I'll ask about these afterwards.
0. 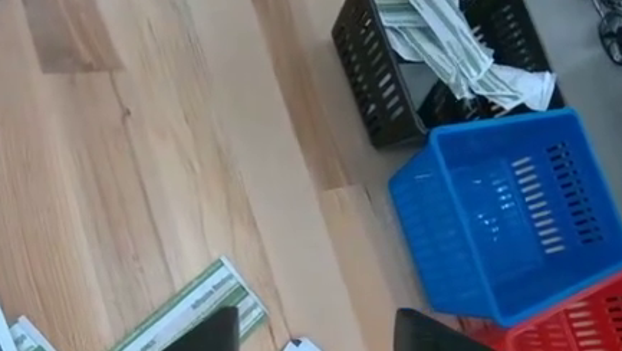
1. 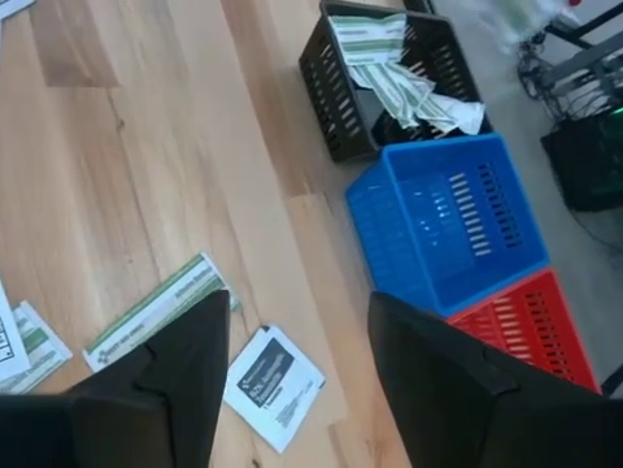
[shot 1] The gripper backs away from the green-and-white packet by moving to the right.
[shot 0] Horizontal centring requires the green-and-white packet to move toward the right.
